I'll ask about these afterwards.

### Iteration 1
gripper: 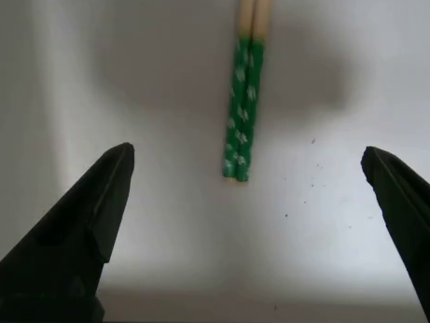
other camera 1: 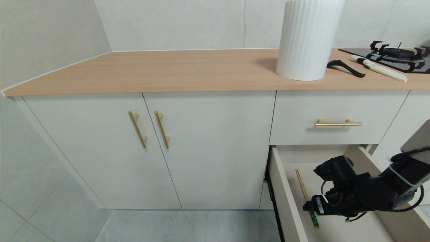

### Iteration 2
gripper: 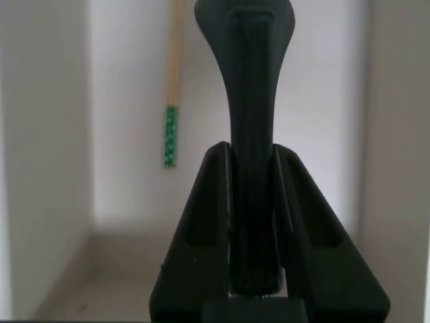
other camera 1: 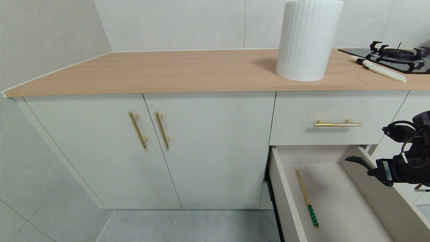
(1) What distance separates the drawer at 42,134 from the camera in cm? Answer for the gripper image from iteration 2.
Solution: 30.1
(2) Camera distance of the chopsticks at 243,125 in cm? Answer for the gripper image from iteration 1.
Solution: 17.4
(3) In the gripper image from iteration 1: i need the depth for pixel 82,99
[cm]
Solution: 18.2
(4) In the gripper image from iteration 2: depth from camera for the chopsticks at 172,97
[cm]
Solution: 37.8
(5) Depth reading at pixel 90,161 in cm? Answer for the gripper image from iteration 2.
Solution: 38.8
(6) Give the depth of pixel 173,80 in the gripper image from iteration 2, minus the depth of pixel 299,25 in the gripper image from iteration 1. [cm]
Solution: 21.3
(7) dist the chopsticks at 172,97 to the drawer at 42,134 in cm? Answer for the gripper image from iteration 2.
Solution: 14.9
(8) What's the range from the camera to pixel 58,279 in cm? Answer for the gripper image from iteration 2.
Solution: 33.1
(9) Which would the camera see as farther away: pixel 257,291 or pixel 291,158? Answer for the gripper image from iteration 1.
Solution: pixel 257,291
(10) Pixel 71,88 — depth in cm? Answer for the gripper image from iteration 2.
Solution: 34.4
